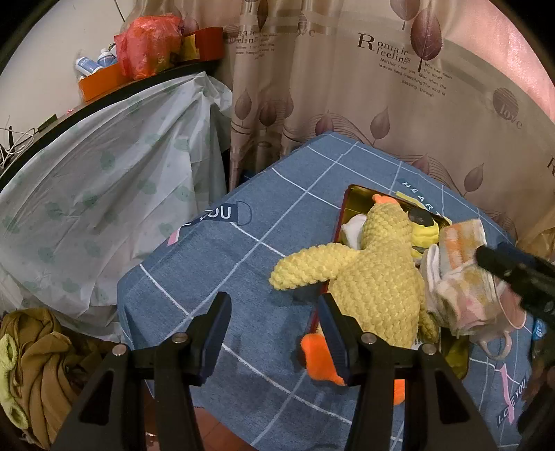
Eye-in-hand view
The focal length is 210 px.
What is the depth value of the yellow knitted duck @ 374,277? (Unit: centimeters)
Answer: 15.1
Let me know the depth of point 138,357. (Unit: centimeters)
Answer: 6.5
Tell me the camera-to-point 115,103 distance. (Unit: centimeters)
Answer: 34.5
